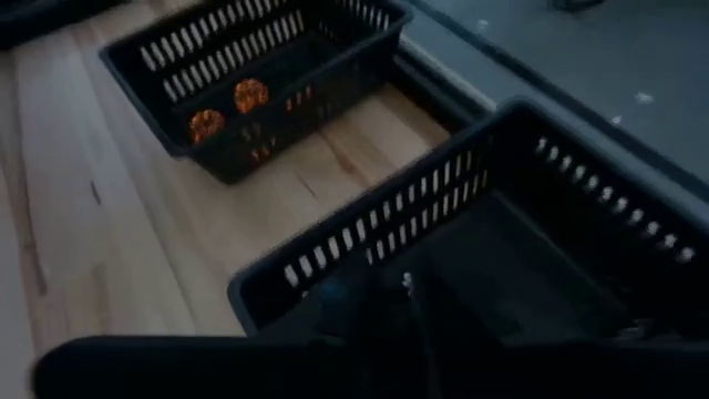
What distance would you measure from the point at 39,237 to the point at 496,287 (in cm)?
26.0

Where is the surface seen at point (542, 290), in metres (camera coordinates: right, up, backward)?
(0.089, -0.043, -0.173)

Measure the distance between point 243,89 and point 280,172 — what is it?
0.07 meters

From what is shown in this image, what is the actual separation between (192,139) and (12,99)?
0.567 feet

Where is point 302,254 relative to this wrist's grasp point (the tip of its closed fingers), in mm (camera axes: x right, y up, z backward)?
(-32, -2, -32)

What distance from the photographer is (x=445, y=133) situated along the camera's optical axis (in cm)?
22.9

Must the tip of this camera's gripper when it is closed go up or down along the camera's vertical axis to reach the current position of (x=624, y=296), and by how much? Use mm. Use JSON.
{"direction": "down", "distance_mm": 25}

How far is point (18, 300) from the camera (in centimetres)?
19.2

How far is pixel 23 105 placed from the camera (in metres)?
0.28

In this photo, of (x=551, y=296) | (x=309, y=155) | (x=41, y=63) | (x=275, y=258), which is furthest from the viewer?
(x=41, y=63)

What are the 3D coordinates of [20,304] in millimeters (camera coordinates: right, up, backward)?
(-180, -55, -191)

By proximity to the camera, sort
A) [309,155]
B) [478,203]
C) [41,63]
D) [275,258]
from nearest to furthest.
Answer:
1. [275,258]
2. [478,203]
3. [309,155]
4. [41,63]

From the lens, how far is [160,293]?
0.619ft

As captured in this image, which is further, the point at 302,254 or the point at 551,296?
the point at 551,296

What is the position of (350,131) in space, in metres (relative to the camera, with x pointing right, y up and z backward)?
(-0.005, 0.046, -0.237)

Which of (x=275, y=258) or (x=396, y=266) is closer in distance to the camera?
(x=275, y=258)

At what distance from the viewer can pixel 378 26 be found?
0.23m

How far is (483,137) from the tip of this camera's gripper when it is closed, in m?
0.09

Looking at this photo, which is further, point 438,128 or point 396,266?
point 438,128

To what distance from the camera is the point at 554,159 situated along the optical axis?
0.17 meters

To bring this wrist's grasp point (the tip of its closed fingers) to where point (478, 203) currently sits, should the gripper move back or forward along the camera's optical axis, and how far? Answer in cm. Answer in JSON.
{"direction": "forward", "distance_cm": 8.7}

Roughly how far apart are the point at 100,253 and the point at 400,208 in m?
0.17

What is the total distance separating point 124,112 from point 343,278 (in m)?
0.26

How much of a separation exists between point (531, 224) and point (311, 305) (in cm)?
15.4

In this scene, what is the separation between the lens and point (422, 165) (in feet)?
0.50

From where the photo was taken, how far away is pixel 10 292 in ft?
0.64

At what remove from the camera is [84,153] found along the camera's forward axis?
0.24m
